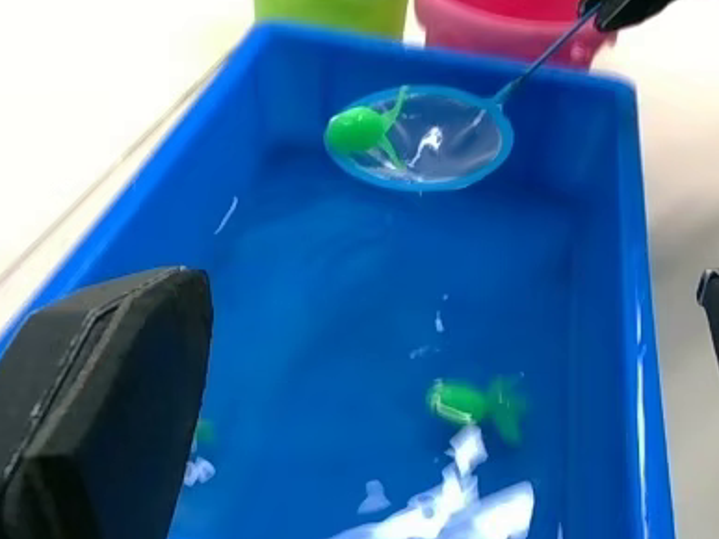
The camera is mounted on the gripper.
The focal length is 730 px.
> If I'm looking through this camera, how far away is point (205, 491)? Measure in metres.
0.240m or so.
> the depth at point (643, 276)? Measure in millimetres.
Roughly 235mm from the viewpoint.
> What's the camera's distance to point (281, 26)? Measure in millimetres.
It's roughly 362mm from the lens.
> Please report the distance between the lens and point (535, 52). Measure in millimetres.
Maybe 338mm.
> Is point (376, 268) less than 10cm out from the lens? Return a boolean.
False
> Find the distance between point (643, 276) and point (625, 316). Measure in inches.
Best guess: 0.8in.
